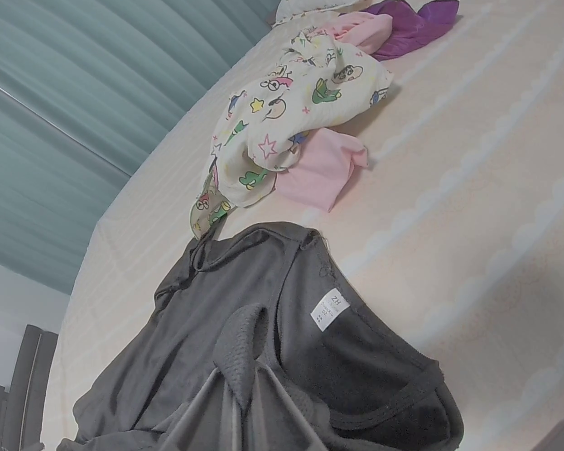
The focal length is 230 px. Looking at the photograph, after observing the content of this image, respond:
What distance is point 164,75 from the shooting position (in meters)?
1.159

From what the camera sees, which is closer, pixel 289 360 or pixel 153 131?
pixel 289 360

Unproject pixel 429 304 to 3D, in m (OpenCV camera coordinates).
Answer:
(0.105, 0.052, 0.150)

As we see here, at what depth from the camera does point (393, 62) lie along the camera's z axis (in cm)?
31.2

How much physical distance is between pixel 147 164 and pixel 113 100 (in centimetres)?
58.5

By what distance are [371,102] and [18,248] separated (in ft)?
8.773

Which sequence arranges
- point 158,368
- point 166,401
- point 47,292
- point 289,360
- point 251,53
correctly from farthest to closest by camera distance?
point 47,292
point 251,53
point 158,368
point 166,401
point 289,360

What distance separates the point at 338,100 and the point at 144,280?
438 millimetres

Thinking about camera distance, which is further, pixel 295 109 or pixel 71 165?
pixel 71 165

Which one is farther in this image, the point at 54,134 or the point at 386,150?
the point at 54,134

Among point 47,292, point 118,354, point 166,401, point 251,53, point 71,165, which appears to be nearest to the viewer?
point 166,401

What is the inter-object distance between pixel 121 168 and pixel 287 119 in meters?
1.624

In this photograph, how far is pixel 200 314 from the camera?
251mm

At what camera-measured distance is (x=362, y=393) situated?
131 mm

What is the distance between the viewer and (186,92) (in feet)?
4.177

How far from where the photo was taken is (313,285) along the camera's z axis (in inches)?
8.02

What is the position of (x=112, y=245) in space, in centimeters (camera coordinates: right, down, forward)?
(-58.1, 6.2, 67.6)

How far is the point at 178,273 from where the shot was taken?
0.306 m

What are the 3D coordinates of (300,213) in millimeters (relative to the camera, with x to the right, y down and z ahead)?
(21, -14, 265)

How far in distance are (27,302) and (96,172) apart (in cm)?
154.2

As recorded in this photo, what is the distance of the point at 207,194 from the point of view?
0.307 m

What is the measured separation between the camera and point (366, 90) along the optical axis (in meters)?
0.250

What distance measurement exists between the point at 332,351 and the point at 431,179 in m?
0.167
